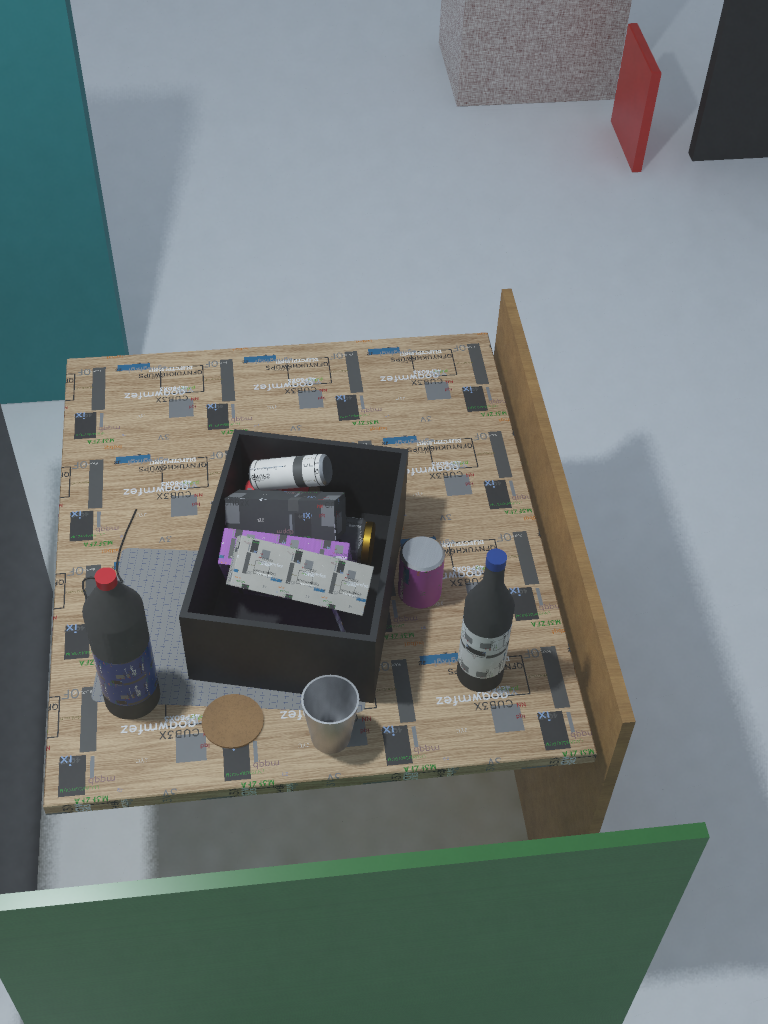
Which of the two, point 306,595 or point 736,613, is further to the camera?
point 736,613

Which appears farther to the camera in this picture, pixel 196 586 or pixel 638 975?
pixel 196 586

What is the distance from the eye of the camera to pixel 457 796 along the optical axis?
2.801 m

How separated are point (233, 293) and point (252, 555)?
2.083m

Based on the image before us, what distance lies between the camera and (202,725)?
202.3 centimetres

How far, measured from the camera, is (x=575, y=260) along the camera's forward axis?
13.162ft

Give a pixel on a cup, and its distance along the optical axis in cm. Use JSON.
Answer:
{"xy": [330, 707], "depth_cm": 201.4}

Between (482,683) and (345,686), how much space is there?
23.4cm

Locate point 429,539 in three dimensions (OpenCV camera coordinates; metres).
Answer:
(0.075, 0.045, 2.142)

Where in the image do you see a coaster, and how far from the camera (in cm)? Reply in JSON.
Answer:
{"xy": [232, 721], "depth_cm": 202.9}

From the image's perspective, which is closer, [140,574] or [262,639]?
[262,639]

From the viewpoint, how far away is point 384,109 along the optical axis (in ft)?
14.869

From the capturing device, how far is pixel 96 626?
1.854m

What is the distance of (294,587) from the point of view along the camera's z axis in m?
1.941

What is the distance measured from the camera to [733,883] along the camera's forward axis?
105.78 inches

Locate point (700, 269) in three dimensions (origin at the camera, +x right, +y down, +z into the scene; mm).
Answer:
(977, -748, 3998)

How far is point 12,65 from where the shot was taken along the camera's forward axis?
9.178 ft

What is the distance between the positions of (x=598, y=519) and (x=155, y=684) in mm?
1611

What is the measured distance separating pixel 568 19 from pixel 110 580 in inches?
127.39
